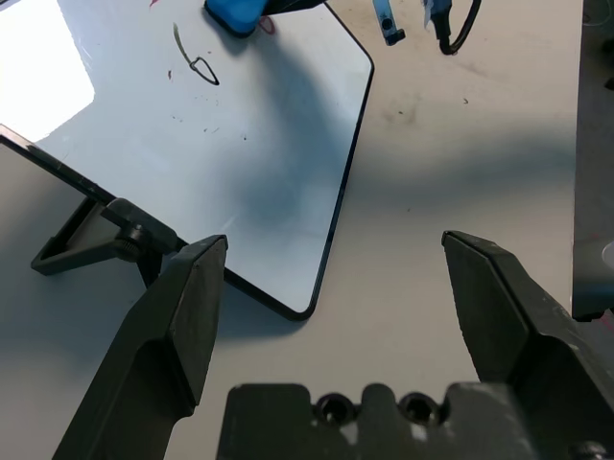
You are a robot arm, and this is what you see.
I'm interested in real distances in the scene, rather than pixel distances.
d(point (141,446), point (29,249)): 14.0 centimeters.
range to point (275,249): 14.9 centimeters.
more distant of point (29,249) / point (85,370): Point (29,249).
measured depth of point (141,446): 6.2 centimeters.
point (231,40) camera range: 16.5 centimeters.
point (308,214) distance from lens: 16.8 centimeters.
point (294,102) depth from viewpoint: 18.3 centimeters.
